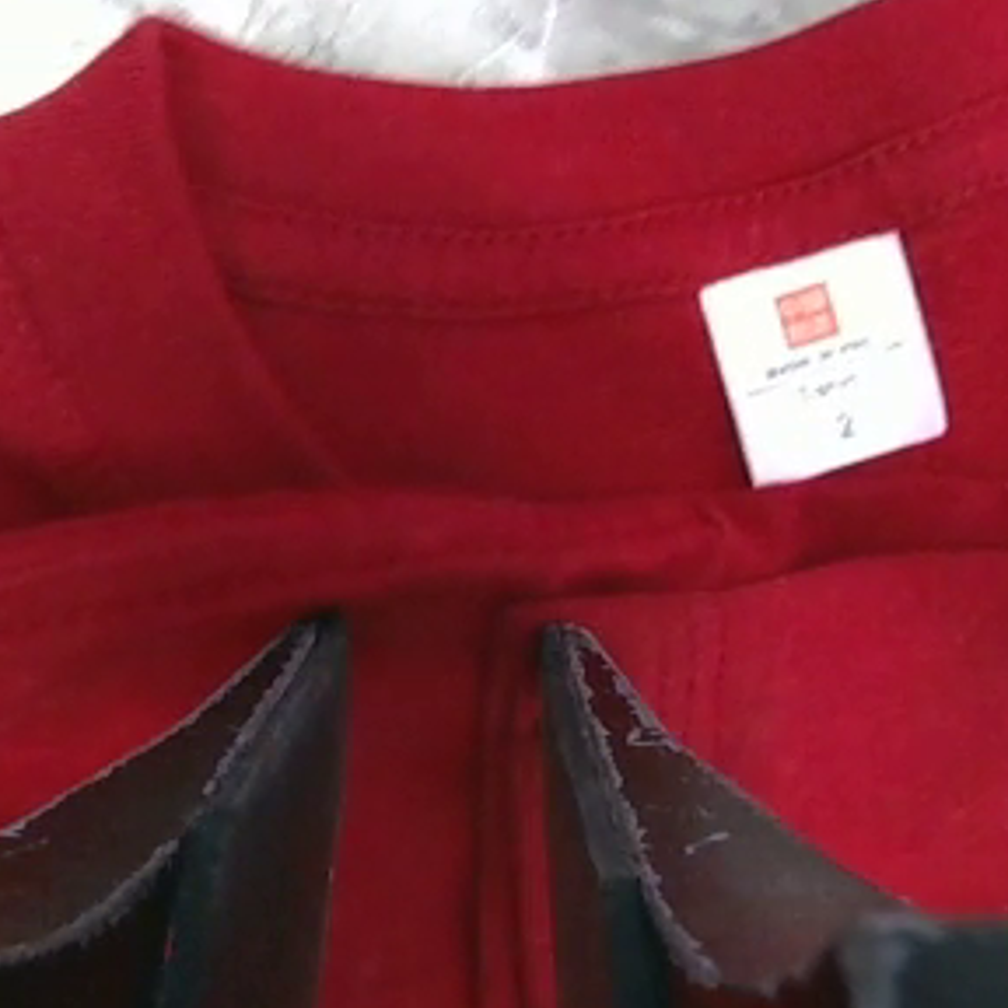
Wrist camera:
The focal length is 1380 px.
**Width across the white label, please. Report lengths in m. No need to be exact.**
Around 0.03 metres.

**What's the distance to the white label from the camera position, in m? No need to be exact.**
Around 0.17 metres.

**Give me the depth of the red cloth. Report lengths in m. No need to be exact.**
Around 0.15 metres.

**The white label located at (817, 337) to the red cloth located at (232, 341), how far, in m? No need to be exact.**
Around 0.07 metres.

